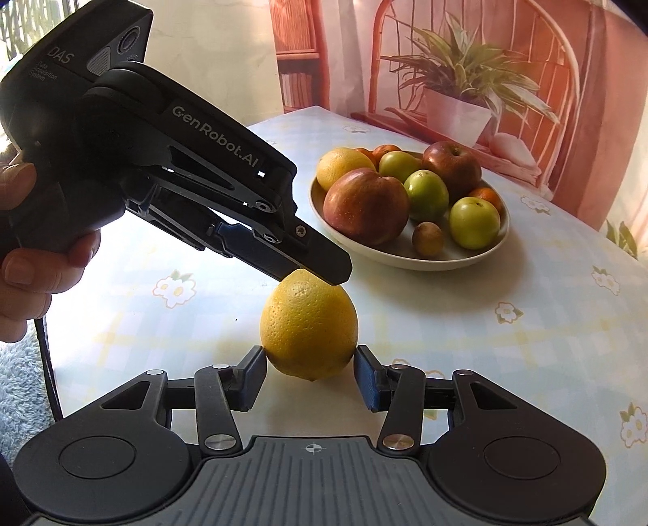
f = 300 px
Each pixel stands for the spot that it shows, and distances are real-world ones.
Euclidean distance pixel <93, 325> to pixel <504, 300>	34.6 cm
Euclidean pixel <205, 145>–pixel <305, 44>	69.9 cm
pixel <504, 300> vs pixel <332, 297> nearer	Pixel <332, 297>
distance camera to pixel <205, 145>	8.3 cm
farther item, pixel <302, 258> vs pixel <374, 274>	Pixel <374, 274>
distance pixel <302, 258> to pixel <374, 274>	10.9 cm
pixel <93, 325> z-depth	21.7 cm
